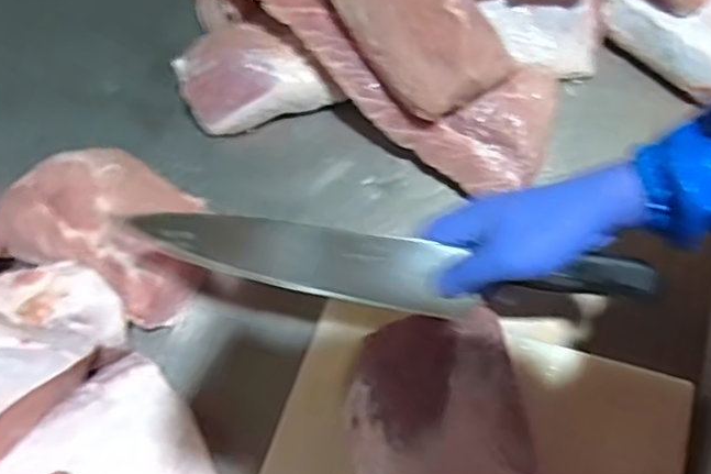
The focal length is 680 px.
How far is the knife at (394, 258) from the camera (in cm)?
46.4
